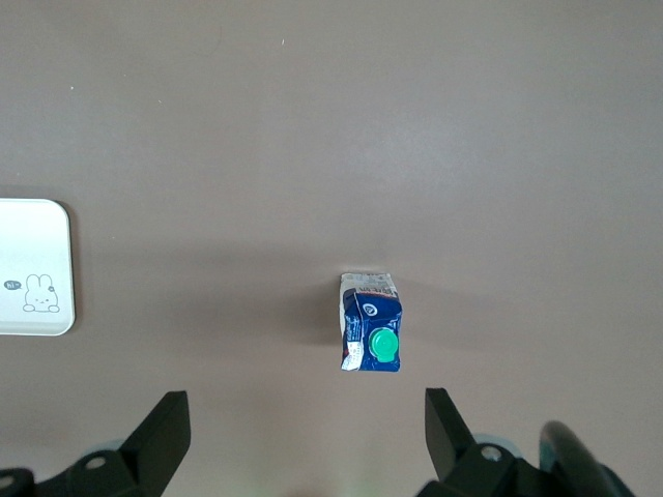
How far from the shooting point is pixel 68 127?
1.992ft

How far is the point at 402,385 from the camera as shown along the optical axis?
0.65 meters

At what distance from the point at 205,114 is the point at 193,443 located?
539 mm

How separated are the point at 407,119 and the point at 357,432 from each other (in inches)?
19.95

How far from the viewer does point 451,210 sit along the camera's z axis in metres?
0.61

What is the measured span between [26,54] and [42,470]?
0.68 metres

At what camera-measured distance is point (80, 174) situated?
0.62 metres

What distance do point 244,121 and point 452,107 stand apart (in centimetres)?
30.9

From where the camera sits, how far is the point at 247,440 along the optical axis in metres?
0.67

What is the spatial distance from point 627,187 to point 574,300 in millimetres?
187

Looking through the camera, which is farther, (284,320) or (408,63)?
(284,320)

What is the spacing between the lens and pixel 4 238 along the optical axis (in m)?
0.63

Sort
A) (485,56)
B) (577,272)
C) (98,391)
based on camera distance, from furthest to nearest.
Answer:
(98,391) > (577,272) > (485,56)

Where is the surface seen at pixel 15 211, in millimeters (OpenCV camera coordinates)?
(-500, -60, 622)

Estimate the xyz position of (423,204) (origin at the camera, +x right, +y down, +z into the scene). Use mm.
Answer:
(136, -70, 611)

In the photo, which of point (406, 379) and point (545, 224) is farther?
point (406, 379)

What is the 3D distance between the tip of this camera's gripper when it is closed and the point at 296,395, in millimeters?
527

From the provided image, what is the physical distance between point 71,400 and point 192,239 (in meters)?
0.35

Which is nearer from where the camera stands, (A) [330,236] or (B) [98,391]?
(A) [330,236]

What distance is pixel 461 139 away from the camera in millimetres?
596

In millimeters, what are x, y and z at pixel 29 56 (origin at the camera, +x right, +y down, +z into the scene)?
(-455, -290, 595)

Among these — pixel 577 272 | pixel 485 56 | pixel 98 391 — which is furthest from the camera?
pixel 98 391

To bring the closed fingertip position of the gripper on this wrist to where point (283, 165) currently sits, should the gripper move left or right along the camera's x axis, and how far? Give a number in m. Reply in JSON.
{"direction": "left", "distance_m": 0.066}

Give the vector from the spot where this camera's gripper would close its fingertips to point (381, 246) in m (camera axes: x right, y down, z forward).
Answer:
(0.084, -0.065, 0.457)

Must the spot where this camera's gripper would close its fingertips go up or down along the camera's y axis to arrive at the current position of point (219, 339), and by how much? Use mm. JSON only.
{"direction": "down", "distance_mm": 84}

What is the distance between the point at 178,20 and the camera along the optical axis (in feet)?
1.91

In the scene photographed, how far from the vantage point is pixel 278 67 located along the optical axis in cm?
58.9
